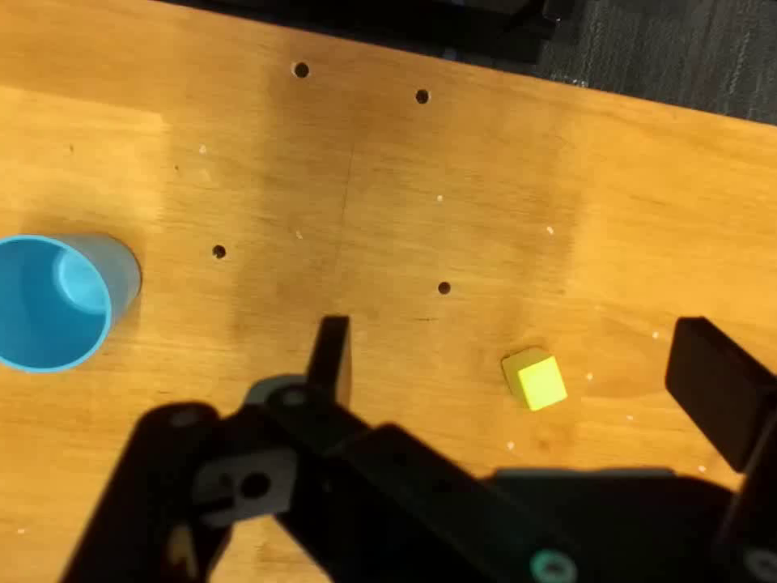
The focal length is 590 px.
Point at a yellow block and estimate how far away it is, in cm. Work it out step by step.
Position in the image: (537, 381)
Endpoints: (522, 350), (546, 407)
Span in the image = √((546 - 522)² + (407 - 350)²) = 62 px
Actual span ≈ 4.5 cm
Distance = focal length · actual span / span in the image = 590 · 4.5 / 62 = 42.8 cm
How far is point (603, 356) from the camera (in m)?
0.454
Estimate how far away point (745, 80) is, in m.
1.140
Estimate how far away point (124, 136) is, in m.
0.392
